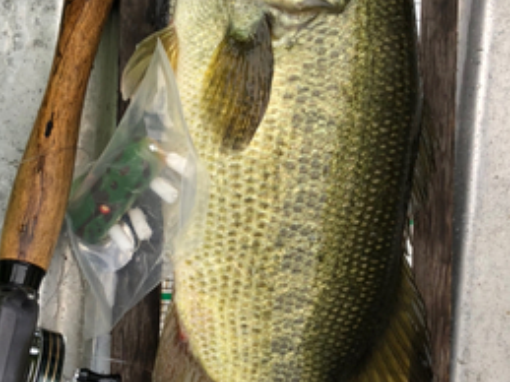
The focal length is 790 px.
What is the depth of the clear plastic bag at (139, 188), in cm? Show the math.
Edge pixels: (174, 74), (87, 327)
Real size ≈ 14.5 cm
Size in pixels = √((174 − 87)² + (327 − 74)²) = 268 px
Distance from the camera = focal length × real size / size in pixels = 790 × 14.5 / 268 = 42.7 cm
